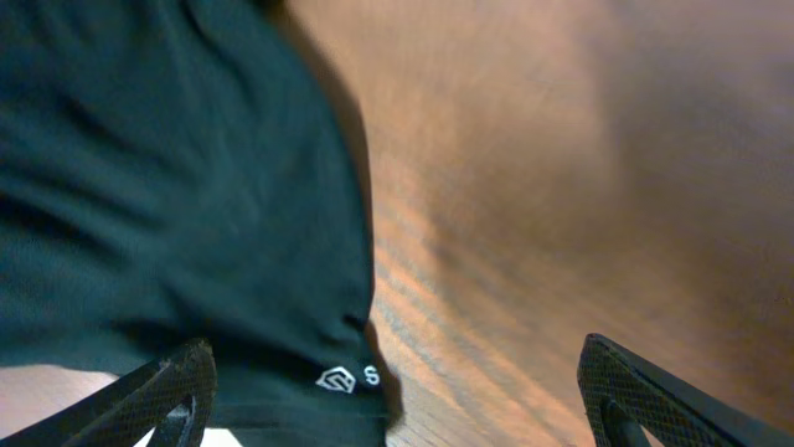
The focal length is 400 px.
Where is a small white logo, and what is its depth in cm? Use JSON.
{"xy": [338, 380], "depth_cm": 20.3}
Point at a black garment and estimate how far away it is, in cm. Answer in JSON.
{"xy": [182, 225], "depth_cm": 22.6}
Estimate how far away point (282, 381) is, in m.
0.204
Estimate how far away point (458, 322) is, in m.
0.212
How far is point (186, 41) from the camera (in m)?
0.249
